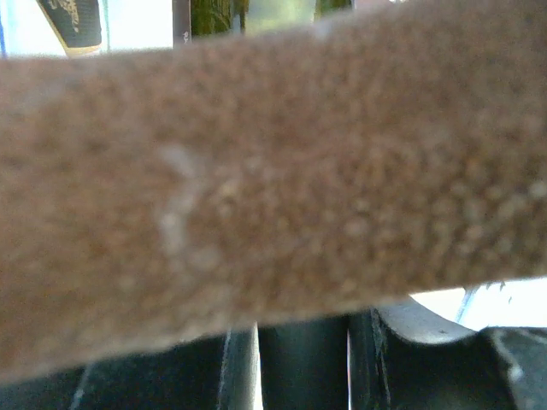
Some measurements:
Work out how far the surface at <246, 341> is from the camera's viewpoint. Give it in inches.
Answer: Around 3.9 inches.
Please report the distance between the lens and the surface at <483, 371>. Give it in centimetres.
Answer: Somewhere near 3.6 centimetres.
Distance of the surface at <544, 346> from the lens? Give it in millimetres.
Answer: I'd say 31 millimetres.
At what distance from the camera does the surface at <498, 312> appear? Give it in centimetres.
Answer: About 50.2 centimetres.
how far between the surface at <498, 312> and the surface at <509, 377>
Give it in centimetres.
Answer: They're about 57.7 centimetres apart.
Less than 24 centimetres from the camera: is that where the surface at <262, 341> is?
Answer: Yes
